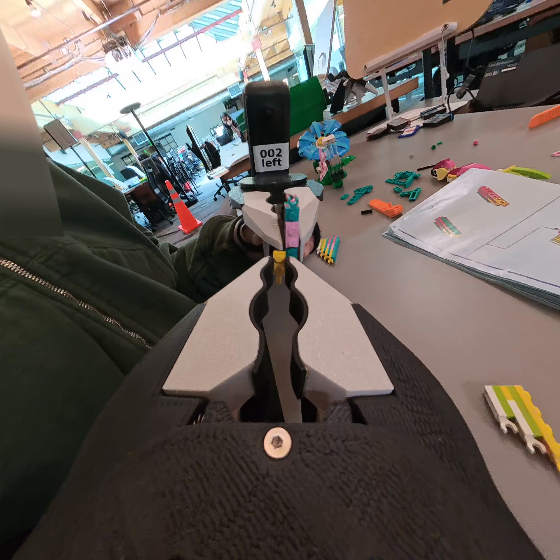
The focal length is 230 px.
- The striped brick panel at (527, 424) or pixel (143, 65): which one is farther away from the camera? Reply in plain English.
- Farther: pixel (143, 65)
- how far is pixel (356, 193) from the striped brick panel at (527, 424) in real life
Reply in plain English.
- ~38.0cm
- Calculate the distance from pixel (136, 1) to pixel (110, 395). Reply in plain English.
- roughly 711.0cm
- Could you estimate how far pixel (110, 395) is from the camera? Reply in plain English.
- Somewhere near 18.2cm.
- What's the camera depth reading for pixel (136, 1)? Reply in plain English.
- 432.1cm.
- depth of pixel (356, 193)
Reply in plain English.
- Close to 42.0cm.
